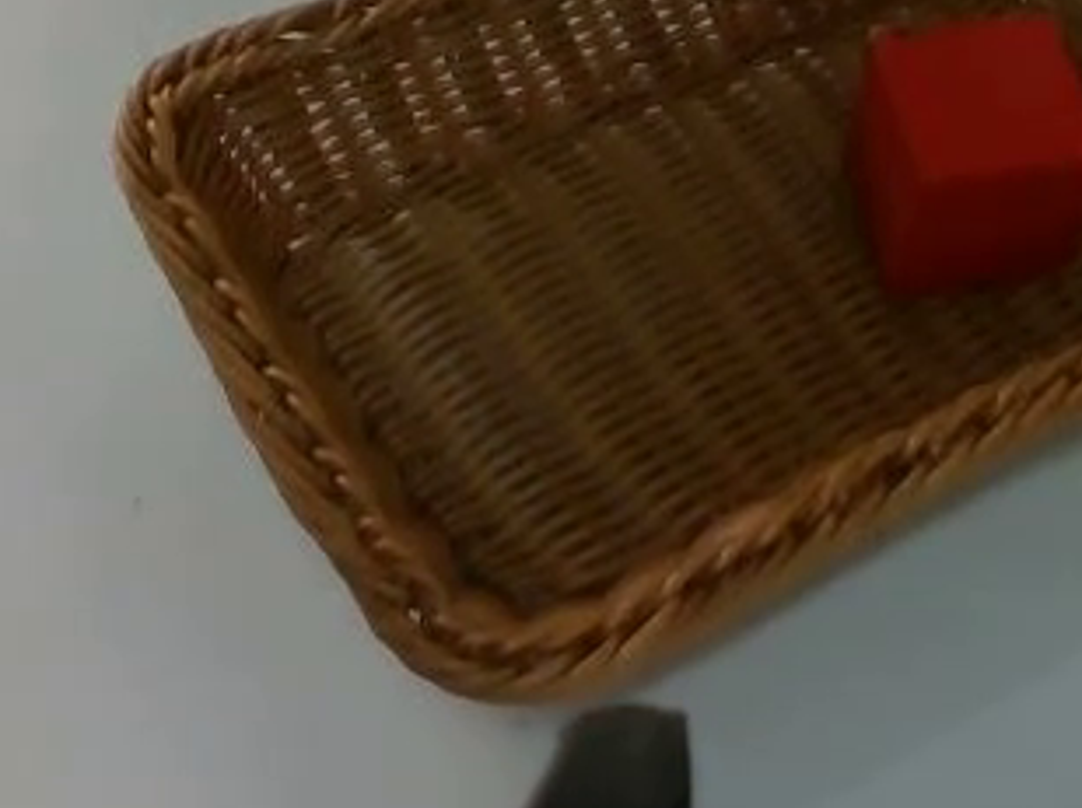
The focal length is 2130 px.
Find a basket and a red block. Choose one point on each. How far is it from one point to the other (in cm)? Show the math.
Basket: at (495, 215), depth ≈ 55.9 cm
Red block: at (978, 145), depth ≈ 51.6 cm
Difference in the image plane ≈ 12.3 cm
Depth difference = 55.9 − 51.6 = 4.3 cm
Total distance = √(difference in the image plane² + depth difference²) = √(12.3² + 4.3²) = 13.0 cm
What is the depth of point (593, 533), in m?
0.507
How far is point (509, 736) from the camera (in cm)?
48.8
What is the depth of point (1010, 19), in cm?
54.1
